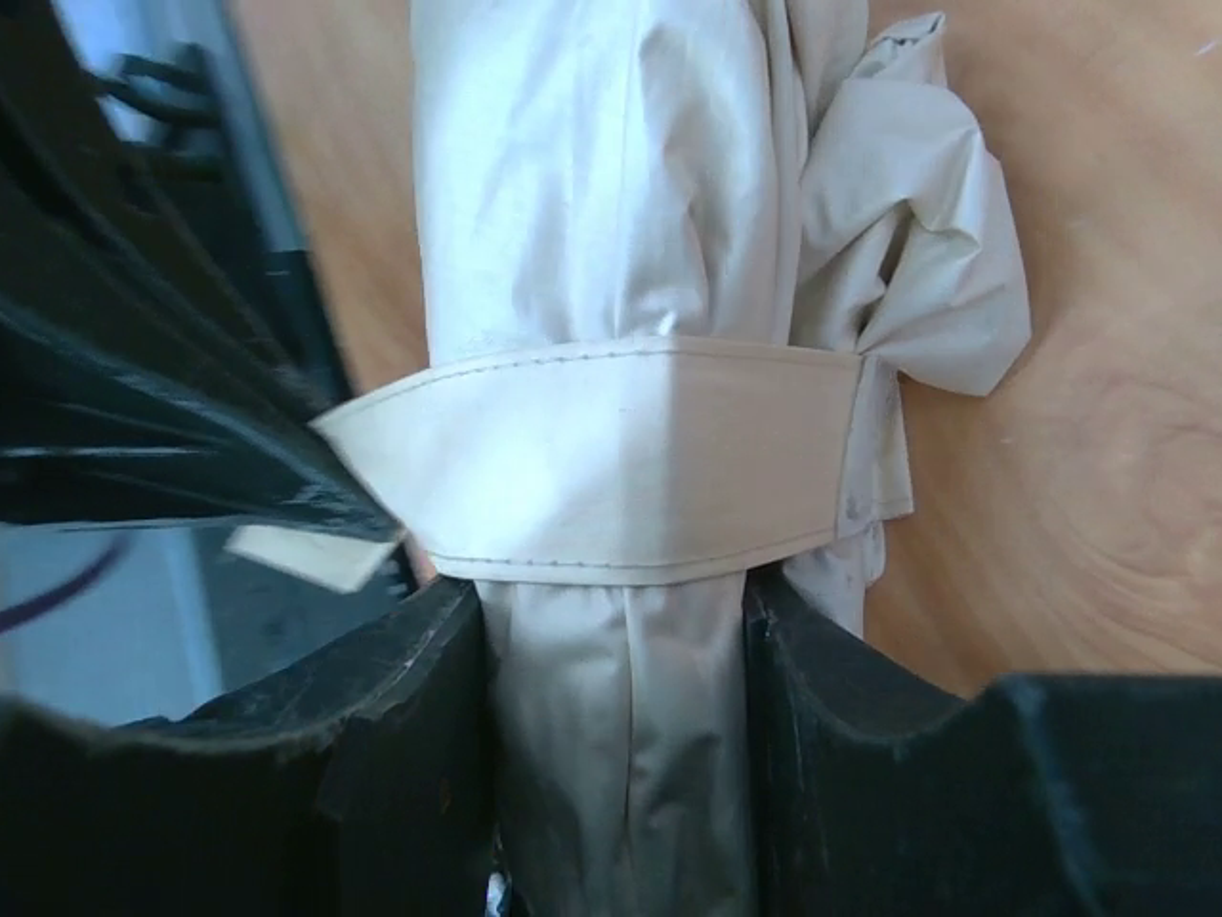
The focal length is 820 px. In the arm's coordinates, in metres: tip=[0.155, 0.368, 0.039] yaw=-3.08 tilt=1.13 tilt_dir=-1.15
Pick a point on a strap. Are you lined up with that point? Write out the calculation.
Strap: pixel (619, 459)
Going straight down, the gripper lands at: (623, 552)
Offset right in the image ≈ 0.032 m
Offset up in the image ≈ 0.011 m
Image right, in the arm's axes = (cos(yaw), sin(yaw)) = (cos(-3.08), sin(-3.08)) = (-0.998, -0.062)
Image up, in the arm's axes = (-sin(yaw), cos(yaw)) = (0.062, -0.998)
Move = offset right · image right + offset up · image up = 0.032 · (-0.998, -0.062) + 0.011 · (0.062, -0.998) = (-0.031, -0.013) m
Goal = tip + move = (0.155, 0.368) + (-0.031, -0.013) = (0.124, 0.355) m
Distance to move = √((-0.031)² + (-0.013)²) = 0.034 m
Lined up (within 0.02 m)? 0.034 ≥ 0.02, so no
